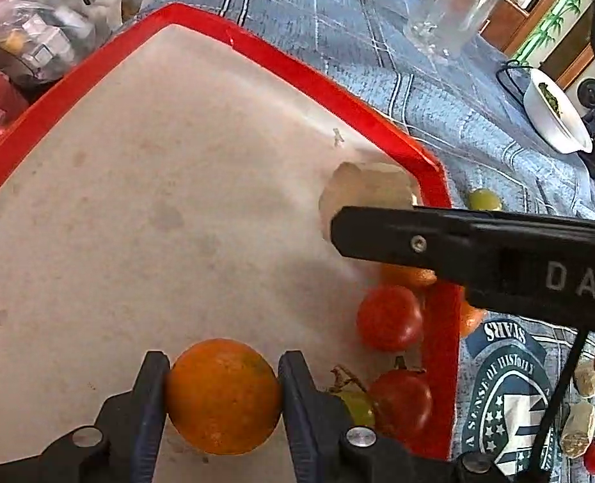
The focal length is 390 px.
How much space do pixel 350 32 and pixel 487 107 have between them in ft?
0.66

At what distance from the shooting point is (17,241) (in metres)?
0.12

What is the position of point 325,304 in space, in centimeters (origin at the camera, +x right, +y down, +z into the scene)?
(1.3, 2.8, 17.5)

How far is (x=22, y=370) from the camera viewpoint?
99mm

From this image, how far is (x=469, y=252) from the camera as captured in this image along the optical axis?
0.299 feet

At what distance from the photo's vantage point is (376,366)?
17.1cm

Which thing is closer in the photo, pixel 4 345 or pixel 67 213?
pixel 4 345

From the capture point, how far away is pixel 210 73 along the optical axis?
0.690 ft

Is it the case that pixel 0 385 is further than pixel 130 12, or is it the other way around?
pixel 130 12

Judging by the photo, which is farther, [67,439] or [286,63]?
[286,63]

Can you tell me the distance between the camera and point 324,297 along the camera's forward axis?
177mm

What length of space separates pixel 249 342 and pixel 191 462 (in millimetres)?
51

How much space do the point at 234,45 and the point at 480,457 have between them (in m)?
0.23

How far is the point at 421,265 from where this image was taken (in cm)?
12.1

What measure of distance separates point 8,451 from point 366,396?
5.00 inches

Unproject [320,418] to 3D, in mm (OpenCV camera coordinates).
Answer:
(7, 41, 85)

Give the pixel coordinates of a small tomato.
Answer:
(592, 456)

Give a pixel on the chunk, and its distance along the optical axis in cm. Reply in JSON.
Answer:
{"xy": [364, 190], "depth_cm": 15.2}

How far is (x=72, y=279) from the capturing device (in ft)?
0.40

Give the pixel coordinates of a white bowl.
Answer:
[556,110]
